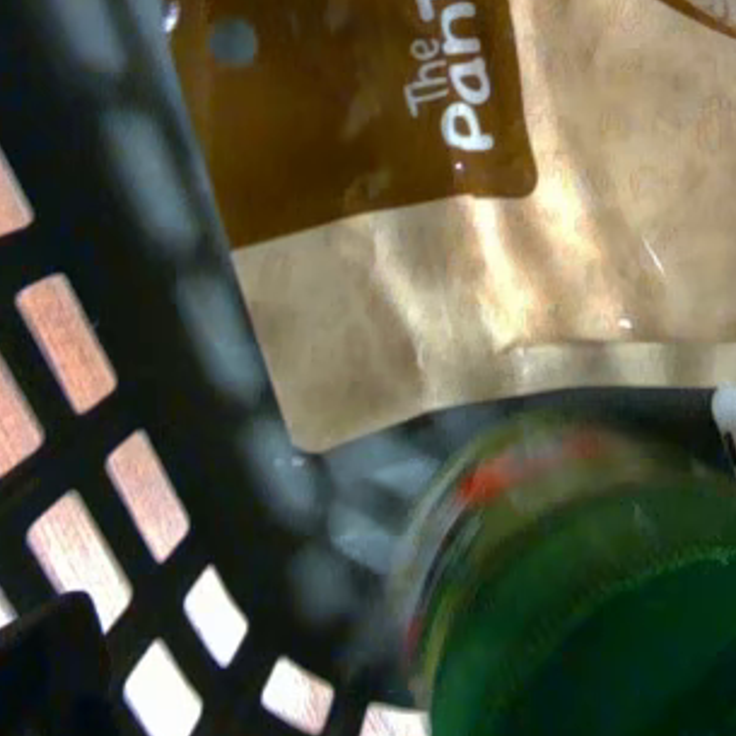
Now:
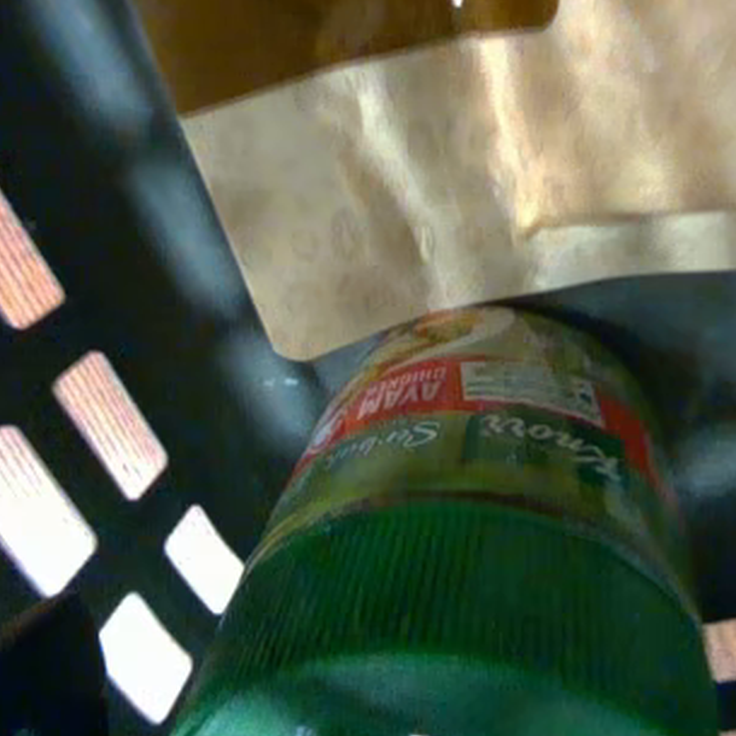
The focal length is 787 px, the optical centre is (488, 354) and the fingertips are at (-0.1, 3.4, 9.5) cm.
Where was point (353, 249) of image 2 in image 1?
[362, 359]
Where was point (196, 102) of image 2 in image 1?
[245, 239]
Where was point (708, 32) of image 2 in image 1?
[648, 214]
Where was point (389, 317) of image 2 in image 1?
[390, 415]
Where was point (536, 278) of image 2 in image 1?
[513, 385]
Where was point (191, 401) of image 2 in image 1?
[212, 477]
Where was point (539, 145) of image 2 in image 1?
[517, 283]
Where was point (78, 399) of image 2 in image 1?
[121, 471]
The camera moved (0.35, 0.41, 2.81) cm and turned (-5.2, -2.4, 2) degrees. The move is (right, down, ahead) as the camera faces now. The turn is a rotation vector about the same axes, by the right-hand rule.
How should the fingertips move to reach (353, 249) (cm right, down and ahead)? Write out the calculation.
Match in image 1: (362, 359)
Lens distortion: small
With the camera's turn undone = (362, 359) rotated by (5.2, 2.4, -2) degrees = (394, 291)
Parallax in y = 291 - 249 = 42 px
Pixels from centre = 291 - 354 = -63 px
Depth = (focal length * move down - pixels from centre * move ahead) / parallax = (787 * 0.41 - (-63) * 2.81) / 42 = (322.67 - (-177.03)) / 42 = 499.7 / 42 = 11.9 cm
Right of the camera = (x - centre x) * depth / focal length = (353 - 488) * 11.9 / 787 = -2.0 cm
Down from the camera = (y - centre y) * depth / focal length = (249 - 354) * 11.9 / 787 = -1.6 cm
Offset = (right, down, depth) - fingertips = (-2.0, -1.6, 11.9) - (-0.1, 3.4, 9.5) = (-1.9, -5.0, 2.4) cm
If I closed now, would that point be between the fingertips? no
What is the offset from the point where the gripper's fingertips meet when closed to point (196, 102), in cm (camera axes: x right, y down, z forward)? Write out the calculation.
Match in image 1: (245, 239)
Lens distortion: small
With the camera's turn undone = (245, 239) rotated by (5.2, 2.4, -2) degrees = (272, 175)
Parallax in x = 272 - 196 = 76 px
Pixels from centre = 272 - 488 = -216 px
Depth = (focal length * move right - pixels from centre * move ahead) / parallax = (787 * 0.35 - (-216) * 2.81) / 76 = (275.45 - (-606.96)) / 76 = 882.41 / 76 = 11.6 cm
Right of the camera = (x - centre x) * depth / focal length = (196 - 488) * 11.6 / 787 = -4.3 cm
Down from the camera = (y - centre y) * depth / focal length = (102 - 354) * 11.6 / 787 = -3.7 cm
Offset = (right, down, depth) - fingertips = (-4.3, -3.7, 11.6) - (-0.1, 3.4, 9.5) = (-4.2, -7.1, 2.1) cm
If I closed now, would that point be between the fingertips? no
